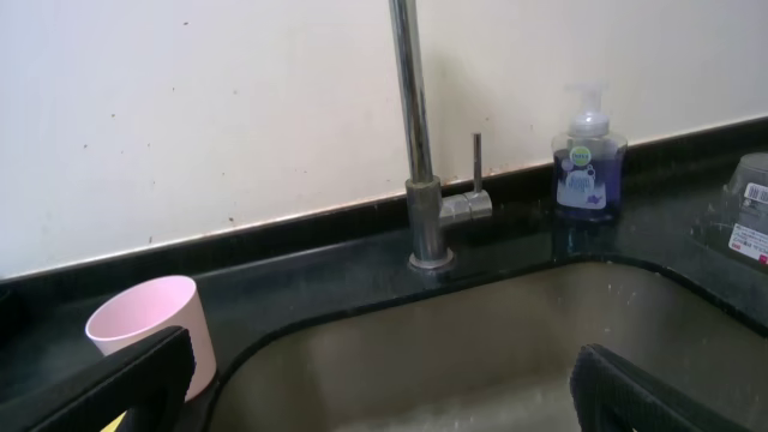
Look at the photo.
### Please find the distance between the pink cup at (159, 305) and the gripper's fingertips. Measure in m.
My estimate: 0.303 meters.

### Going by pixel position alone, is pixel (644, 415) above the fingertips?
No.

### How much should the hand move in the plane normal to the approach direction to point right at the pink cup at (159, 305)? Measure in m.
Shift 0.193 meters left and 0.144 meters down.

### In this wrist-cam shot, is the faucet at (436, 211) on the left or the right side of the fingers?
Right!

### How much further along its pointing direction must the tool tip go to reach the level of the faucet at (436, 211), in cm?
That'd be 30.9 centimeters.

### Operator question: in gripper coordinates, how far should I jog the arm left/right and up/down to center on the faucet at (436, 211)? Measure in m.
Move the gripper 0.052 meters right and 0.117 meters down.

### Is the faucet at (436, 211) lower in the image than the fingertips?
No.

